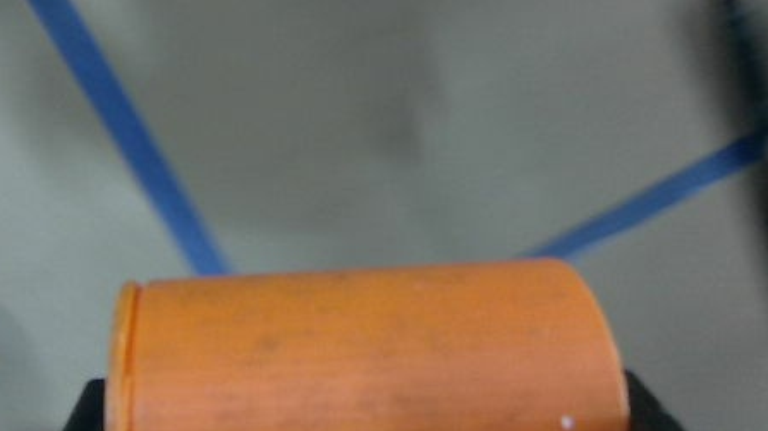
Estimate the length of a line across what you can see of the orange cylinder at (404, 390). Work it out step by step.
Physical size ~ 7.6 cm
Opposite edges: (109, 390), (624, 390)
Apparent size = 624 - 109 = 515 px
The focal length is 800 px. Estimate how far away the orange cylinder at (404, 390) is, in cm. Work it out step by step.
Distance from the camera = focal length * physical size / apparent size = 800 * 7.6 / 515 = 11.8 cm
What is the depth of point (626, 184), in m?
0.27
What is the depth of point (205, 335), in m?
0.12
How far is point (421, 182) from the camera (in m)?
0.28
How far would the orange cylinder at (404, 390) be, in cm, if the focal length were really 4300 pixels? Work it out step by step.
Distance from the camera = focal length * physical size / apparent size = 4300 * 7.6 / 515 = 63.5 cm
